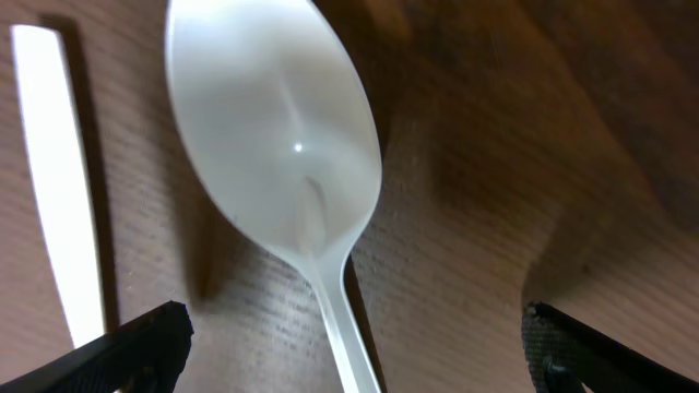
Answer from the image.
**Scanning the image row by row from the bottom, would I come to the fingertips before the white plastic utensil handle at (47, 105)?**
Yes.

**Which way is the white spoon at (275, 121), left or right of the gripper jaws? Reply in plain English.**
To grasp the white spoon at (275, 121), the jaws have to slide left.

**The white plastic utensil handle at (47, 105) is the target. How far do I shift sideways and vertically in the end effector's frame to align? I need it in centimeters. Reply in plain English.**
In gripper coordinates, pointing the fingers straight at the white plastic utensil handle at (47, 105) calls for a shift of 6.4 cm left and 5.7 cm up.

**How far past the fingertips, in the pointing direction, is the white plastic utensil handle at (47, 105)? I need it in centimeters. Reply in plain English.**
Along the gripper's pointing direction, the white plastic utensil handle at (47, 105) lies ahead of the fingertips by 0.5 cm.

